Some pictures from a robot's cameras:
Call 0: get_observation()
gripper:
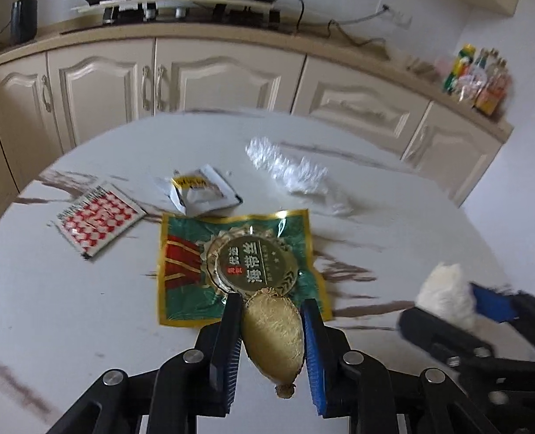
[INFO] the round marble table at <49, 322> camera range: 4.6 inches
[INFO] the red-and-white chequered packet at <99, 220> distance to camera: 7.1 inches
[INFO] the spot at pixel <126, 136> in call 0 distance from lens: 10.6 inches
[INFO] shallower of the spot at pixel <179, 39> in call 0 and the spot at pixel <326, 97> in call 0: The spot at pixel <179, 39> in call 0
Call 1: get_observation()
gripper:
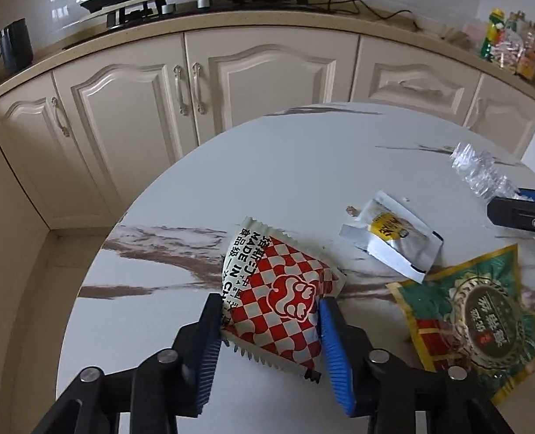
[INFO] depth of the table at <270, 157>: 8.5 inches
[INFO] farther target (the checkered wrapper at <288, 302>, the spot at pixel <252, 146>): The spot at pixel <252, 146>
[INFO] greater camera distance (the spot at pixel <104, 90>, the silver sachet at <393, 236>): The spot at pixel <104, 90>
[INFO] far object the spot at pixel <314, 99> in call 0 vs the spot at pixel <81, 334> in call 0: The spot at pixel <314, 99> in call 0
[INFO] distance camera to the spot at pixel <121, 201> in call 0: 7.8 inches
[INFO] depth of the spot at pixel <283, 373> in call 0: 3.5 inches
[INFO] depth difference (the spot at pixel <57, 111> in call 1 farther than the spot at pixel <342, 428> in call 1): 18.6 inches
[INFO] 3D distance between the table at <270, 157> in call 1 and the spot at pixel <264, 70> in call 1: 17.5 inches
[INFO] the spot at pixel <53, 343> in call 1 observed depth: 27.2 inches
